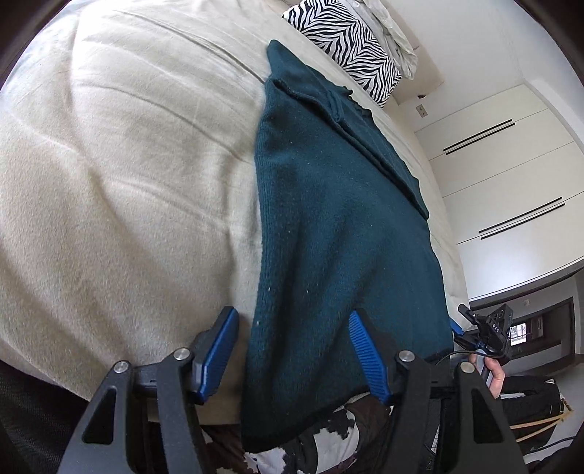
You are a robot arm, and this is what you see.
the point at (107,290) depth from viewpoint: 7 centimeters
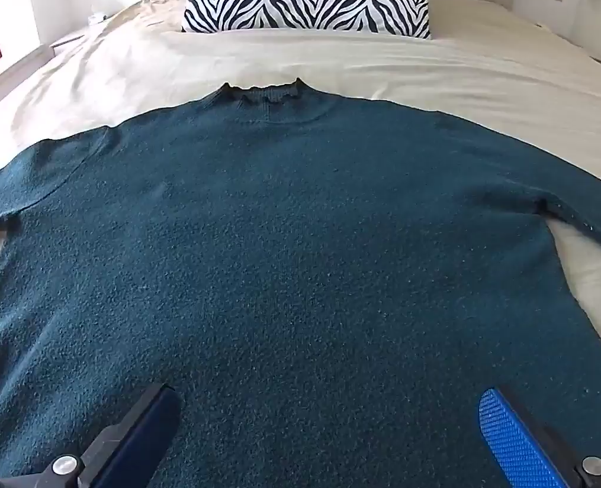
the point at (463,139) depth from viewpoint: 41 centimeters
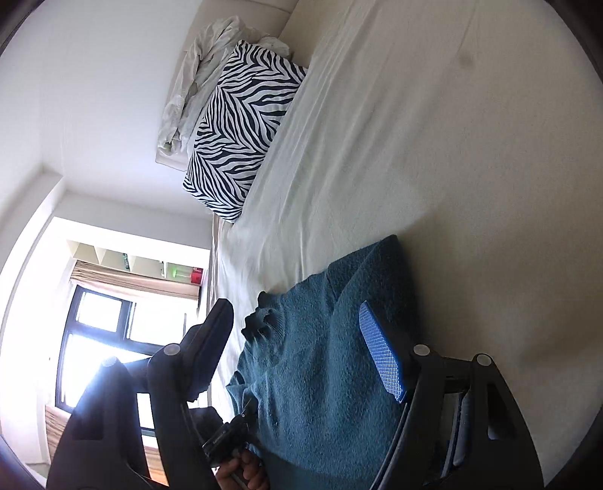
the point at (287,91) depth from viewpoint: 56 centimeters
